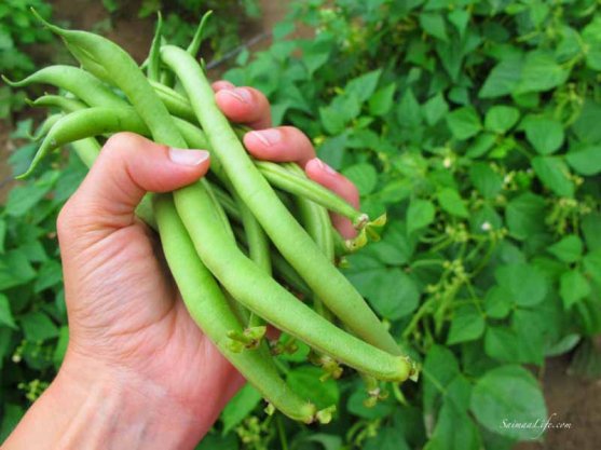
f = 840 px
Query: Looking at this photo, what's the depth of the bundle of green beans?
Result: About 0.357 m.
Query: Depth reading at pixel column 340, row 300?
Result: About 0.312 m.
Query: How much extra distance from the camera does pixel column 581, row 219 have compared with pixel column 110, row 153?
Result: About 0.184 m.
